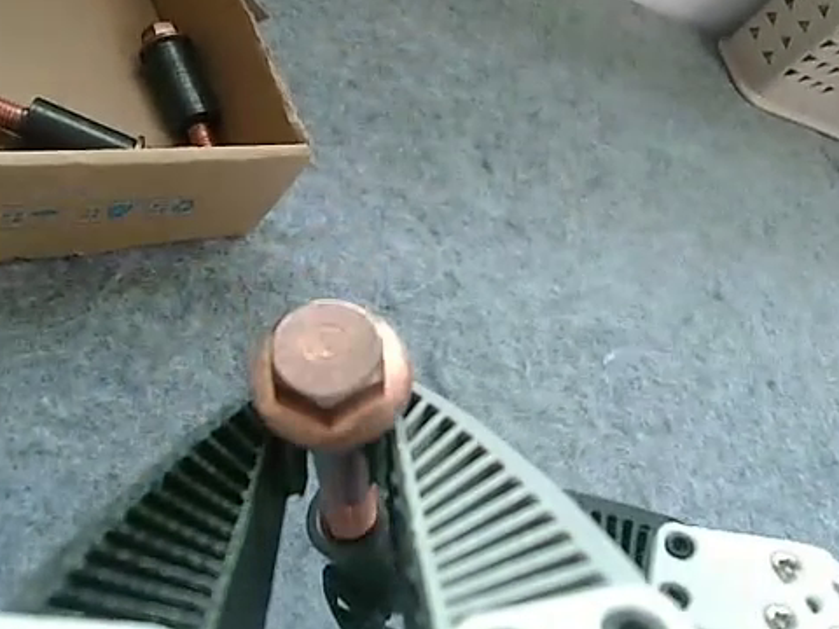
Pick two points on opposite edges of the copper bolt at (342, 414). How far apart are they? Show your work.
Physical size: about 2.0 cm
Edge pixels: (293, 443), (411, 376)
Size in pixels = sqrt((411 - 293)^2 + (443 - 376)^2) = 136 px
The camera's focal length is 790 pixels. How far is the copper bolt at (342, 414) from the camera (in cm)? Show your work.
Distance from the camera = focal length * physical size / size in pixels = 790 * 2.0 / 136 = 11.6 cm
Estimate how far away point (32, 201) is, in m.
0.219
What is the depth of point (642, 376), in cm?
37.3
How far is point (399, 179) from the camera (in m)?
0.356
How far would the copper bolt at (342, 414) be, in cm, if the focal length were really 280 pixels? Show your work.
Distance from the camera = focal length * physical size / size in pixels = 280 * 2.0 / 136 = 4.1 cm
